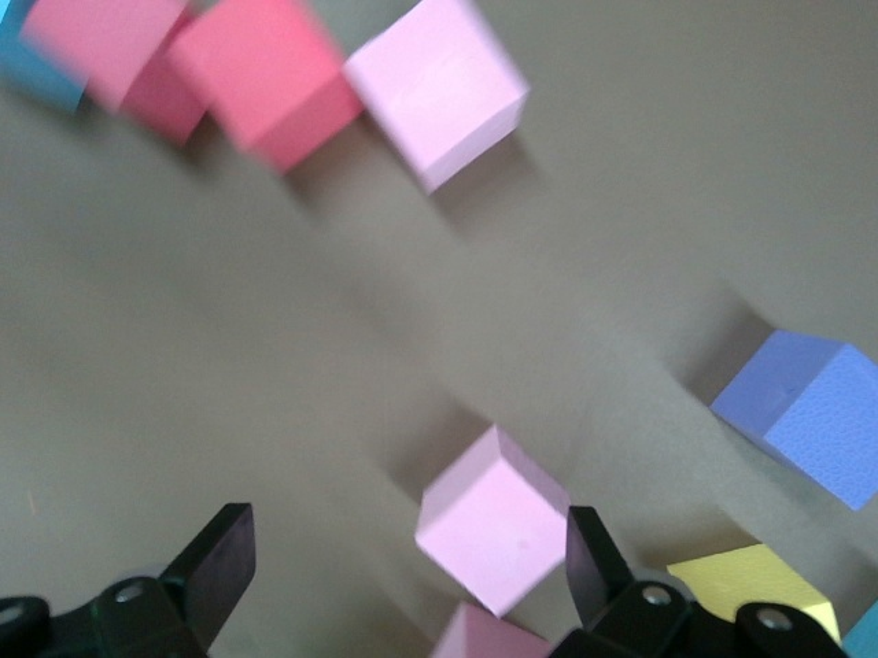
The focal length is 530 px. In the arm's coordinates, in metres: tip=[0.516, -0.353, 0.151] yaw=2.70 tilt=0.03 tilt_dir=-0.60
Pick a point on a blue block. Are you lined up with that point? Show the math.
Blue block: at (803, 398)
Spot straight below the gripper: (434, 415)
Offset right in the picture ≈ 0.180 m
Offset up in the picture ≈ 0.021 m
Picture right, in the arm's axes = (cos(yaw), sin(yaw)) = (cos(2.70), sin(2.70)) = (-0.904, 0.427)
Picture up, in the arm's axes = (-sin(yaw), cos(yaw)) = (-0.427, -0.904)
Move = offset right × picture right + offset up × picture up = 0.180 × (-0.904, 0.427) + 0.021 × (-0.427, -0.904) = (-0.172, 0.058) m
Goal = tip + move = (0.516, -0.353) + (-0.172, 0.058) = (0.344, -0.295) m
Distance to move = √((-0.172)² + 0.058²) = 0.182 m
Lined up (within 0.02 m)? 0.182 ≥ 0.02, so no
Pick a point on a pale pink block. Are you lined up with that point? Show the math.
Pale pink block: at (491, 524)
Spot straight below the gripper: (434, 415)
Offset right in the picture ≈ 0.031 m
Offset up in the picture ≈ -0.042 m
Picture right, in the arm's axes = (cos(yaw), sin(yaw)) = (cos(2.70), sin(2.70)) = (-0.904, 0.427)
Picture up, in the arm's axes = (-sin(yaw), cos(yaw)) = (-0.427, -0.904)
Move = offset right × picture right + offset up × picture up = 0.031 × (-0.904, 0.427) + (-0.042) × (-0.427, -0.904) = (-0.010, 0.051) m
Goal = tip + move = (0.516, -0.353) + (-0.010, 0.051) = (0.506, -0.302) m
Distance to move = √((-0.010)² + 0.051²) = 0.052 m
Lined up (within 0.02 m)? 0.052 ≥ 0.02, so no
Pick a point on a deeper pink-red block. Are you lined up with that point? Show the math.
Deeper pink-red block: at (261, 61)
Spot straight below the gripper: (434, 415)
Offset right in the picture ≈ -0.074 m
Offset up in the picture ≈ 0.184 m
Picture right, in the arm's axes = (cos(yaw), sin(yaw)) = (cos(2.70), sin(2.70)) = (-0.904, 0.427)
Picture up, in the arm's axes = (-sin(yaw), cos(yaw)) = (-0.427, -0.904)
Move = offset right × picture right + offset up × picture up = -0.074 × (-0.904, 0.427) + 0.184 × (-0.427, -0.904) = (-0.012, -0.198) m
Goal = tip + move = (0.516, -0.353) + (-0.012, -0.198) = (0.504, -0.551) m
Distance to move = √((-0.012)² + (-0.198)²) = 0.198 m
Lined up (within 0.02 m)? 0.198 ≥ 0.02, so no
